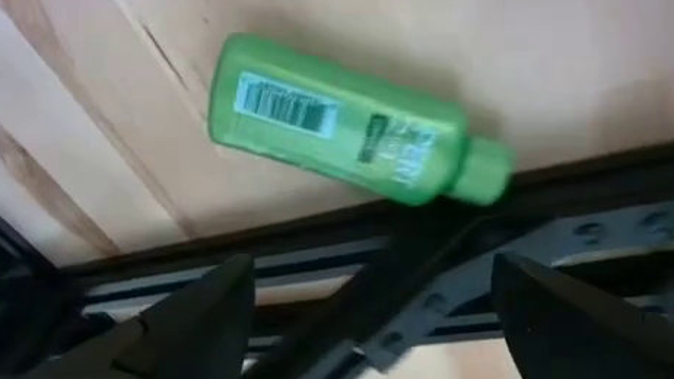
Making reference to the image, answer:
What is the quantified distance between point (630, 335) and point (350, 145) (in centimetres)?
10.0

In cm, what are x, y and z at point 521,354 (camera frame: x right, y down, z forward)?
(3.7, 3.3, 9.4)

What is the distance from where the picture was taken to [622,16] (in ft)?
0.452

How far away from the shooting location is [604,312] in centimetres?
7.4

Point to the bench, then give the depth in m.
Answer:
(575, 26), 0.142 m

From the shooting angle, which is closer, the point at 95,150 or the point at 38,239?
the point at 95,150

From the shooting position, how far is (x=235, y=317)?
90 millimetres

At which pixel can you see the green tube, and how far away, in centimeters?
(349, 121), 14.9 centimeters

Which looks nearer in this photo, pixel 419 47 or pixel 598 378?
pixel 598 378

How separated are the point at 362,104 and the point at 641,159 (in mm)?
96

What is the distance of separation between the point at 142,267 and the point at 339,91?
0.506ft

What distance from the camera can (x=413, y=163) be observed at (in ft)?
0.506

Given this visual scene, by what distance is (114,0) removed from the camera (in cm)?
16.2

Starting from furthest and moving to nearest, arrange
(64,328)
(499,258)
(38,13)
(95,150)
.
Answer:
(64,328) → (95,150) → (38,13) → (499,258)

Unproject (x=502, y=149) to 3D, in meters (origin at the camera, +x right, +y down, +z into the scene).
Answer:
(0.054, -0.013, 0.156)

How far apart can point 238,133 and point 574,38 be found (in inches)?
4.25

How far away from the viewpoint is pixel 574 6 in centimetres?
13.8

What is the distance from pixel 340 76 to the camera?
14.5cm

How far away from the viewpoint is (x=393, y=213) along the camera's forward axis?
0.188m
